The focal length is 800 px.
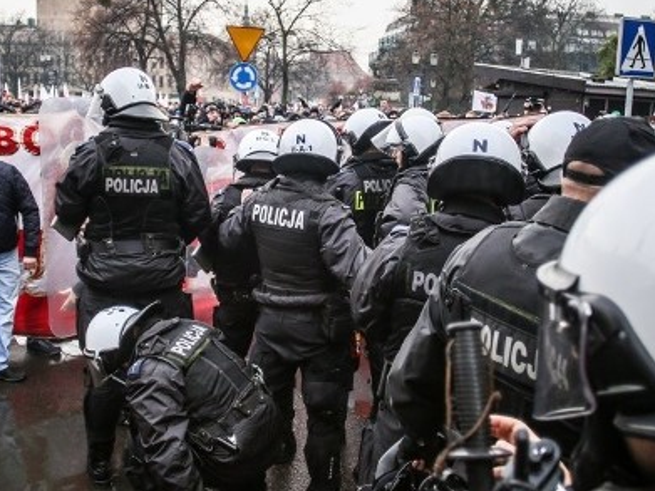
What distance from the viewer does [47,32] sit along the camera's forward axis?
74.0 metres

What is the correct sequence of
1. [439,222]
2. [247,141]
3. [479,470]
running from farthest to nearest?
[247,141]
[439,222]
[479,470]

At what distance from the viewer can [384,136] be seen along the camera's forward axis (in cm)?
603

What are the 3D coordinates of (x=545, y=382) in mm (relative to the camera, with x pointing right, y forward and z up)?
(337, 1269, -215)

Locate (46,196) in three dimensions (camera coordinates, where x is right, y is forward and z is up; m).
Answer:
(-2.37, 6.54, 0.41)

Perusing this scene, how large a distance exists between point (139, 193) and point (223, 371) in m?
1.52

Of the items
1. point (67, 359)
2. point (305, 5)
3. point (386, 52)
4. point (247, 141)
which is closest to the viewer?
point (247, 141)

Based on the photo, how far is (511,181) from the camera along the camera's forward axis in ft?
10.6

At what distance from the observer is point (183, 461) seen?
10.6ft

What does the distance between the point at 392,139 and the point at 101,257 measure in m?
2.31

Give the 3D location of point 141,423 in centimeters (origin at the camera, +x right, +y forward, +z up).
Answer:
(-78, 329, -75)

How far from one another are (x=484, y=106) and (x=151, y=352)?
54.4 ft

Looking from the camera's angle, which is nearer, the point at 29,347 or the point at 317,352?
the point at 317,352

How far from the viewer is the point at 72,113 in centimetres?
662

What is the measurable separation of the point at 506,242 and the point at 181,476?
1.79 m

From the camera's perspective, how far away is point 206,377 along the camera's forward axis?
3515 mm

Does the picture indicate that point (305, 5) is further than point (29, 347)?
Yes

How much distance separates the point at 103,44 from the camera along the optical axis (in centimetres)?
3921

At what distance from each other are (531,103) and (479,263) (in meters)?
15.1

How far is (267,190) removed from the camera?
4373mm

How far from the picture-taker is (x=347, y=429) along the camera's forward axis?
560 centimetres

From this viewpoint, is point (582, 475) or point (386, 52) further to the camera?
point (386, 52)

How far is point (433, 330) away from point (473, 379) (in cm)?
113
